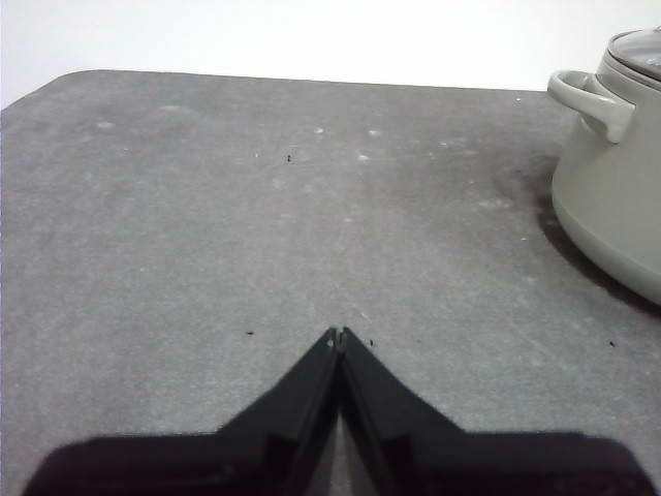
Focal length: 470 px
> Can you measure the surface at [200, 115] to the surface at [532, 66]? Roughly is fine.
Roughly 49 centimetres in a straight line.
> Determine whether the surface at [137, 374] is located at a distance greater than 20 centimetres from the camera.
yes
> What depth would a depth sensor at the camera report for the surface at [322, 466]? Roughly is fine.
It's 10 centimetres away.
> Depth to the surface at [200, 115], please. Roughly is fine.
Looks like 56 centimetres.
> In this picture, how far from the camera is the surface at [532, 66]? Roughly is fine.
I'd say 70 centimetres.
